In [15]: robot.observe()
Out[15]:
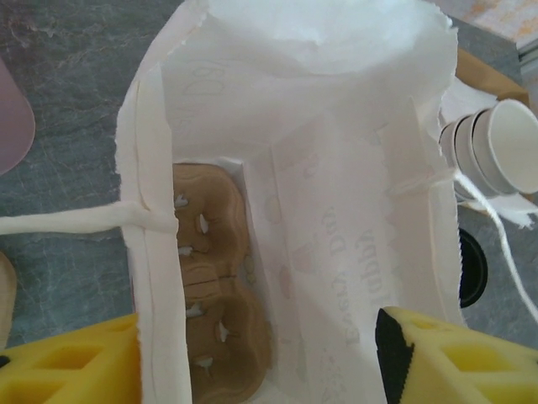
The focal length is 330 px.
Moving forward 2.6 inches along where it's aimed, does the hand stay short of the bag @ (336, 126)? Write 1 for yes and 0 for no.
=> 1
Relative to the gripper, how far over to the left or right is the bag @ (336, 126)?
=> Roughly 1.4 inches right.
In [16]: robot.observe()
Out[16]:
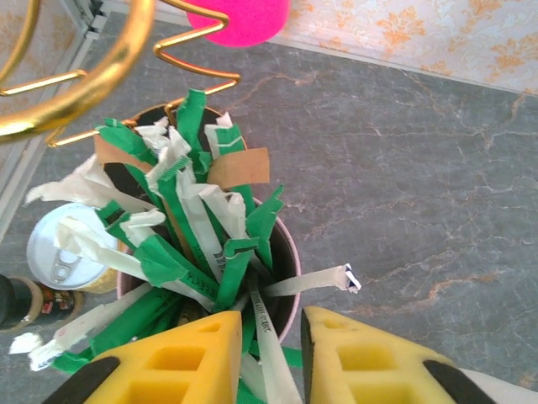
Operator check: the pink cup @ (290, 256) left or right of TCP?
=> Confirmed: right.
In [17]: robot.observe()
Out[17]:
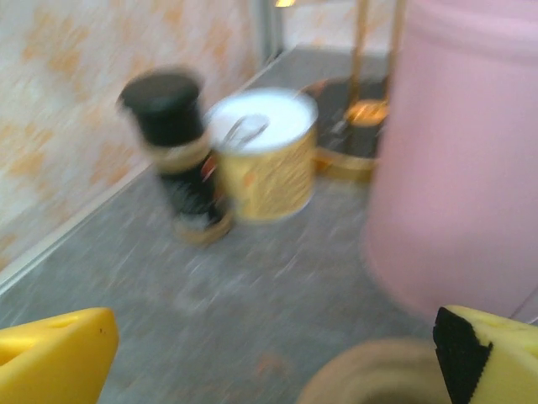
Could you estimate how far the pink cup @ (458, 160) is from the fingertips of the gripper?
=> I estimate 3.4 inches.
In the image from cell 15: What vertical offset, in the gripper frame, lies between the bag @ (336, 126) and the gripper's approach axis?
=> Target offset 1.2 inches up.
